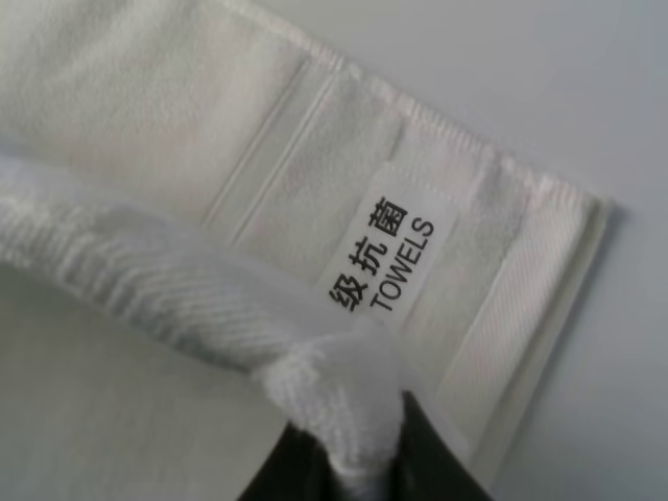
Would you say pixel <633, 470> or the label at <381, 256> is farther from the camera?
The label at <381, 256>.
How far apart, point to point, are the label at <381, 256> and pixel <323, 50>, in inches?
3.0 inches.
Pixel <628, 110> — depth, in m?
0.215 metres.
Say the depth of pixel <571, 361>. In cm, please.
19.6 centimetres.
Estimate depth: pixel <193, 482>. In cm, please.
17.4 centimetres.
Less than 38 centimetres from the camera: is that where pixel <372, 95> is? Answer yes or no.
Yes.
